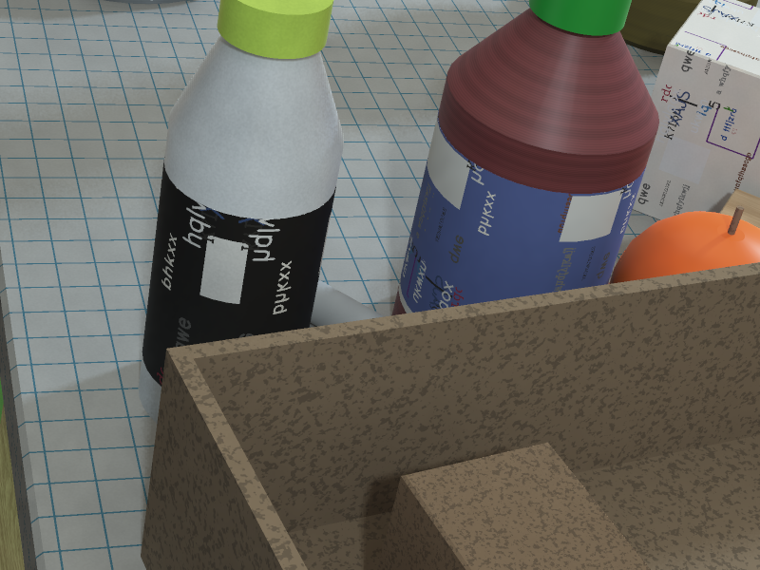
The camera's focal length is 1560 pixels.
Distance, point <74, 237> to the bottle at <244, 185>? I need it in millimeters. Digits only.
148
Compare the depth of point <74, 237> and point <495, 332>; which is closer to the camera?
point <495, 332>
Need to know the nearer one: point <326, 444> or point <134, 149>.
point <326, 444>
Give me the range from the camera to the bottle at <244, 185>. I need it in millimeters. Digits only.
422
Find the distance between point <216, 485> and the camera. I need it in millimeters. Digits only.
371
If I drew a straight line from point <134, 149> to point <326, 444>, how long would it be? I need it in millimeters. Digits only.
214
Depth reading at point <736, 261>? I need it in millimeters. Digits only.
505
What depth would a depth sensor at the camera report for point <743, 288>? I need it in millimeters. Digits only.
472
